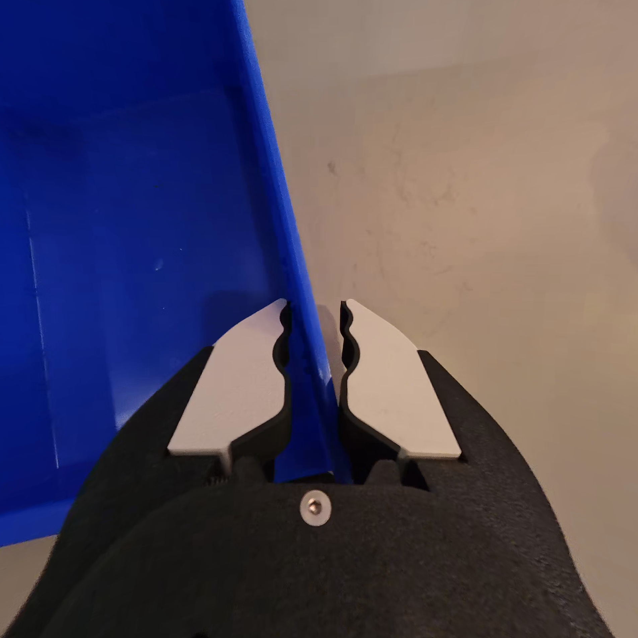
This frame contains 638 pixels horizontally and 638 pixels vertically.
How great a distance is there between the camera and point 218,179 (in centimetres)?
20.5

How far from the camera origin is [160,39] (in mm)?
175

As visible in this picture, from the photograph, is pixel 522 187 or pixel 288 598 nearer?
pixel 288 598

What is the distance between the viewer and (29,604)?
1.63 inches

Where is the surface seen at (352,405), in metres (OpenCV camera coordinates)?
(0.009, 0.024, 0.074)

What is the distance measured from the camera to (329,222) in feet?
0.66

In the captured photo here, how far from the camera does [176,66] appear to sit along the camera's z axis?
0.19 meters

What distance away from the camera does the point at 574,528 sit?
0.577 ft

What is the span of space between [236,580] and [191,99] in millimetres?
287

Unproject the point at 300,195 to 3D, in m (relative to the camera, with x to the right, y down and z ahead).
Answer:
(-0.014, -0.095, 0.205)

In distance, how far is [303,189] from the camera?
0.674 ft

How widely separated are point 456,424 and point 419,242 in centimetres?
15.8

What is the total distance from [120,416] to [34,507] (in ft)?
0.20

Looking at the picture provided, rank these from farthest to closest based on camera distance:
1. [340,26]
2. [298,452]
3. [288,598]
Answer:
1. [340,26]
2. [298,452]
3. [288,598]

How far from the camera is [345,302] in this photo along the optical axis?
0.408 feet

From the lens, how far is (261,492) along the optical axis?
0.05m

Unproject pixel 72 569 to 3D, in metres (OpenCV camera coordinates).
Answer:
(-0.041, 0.041, 0.044)

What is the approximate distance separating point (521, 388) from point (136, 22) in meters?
0.34

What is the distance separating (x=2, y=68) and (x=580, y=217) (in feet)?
1.32

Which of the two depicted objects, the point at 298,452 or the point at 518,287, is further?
the point at 518,287

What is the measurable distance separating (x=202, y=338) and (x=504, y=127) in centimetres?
27.6

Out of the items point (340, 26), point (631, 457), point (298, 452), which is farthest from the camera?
point (340, 26)

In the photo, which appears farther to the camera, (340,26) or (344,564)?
(340,26)
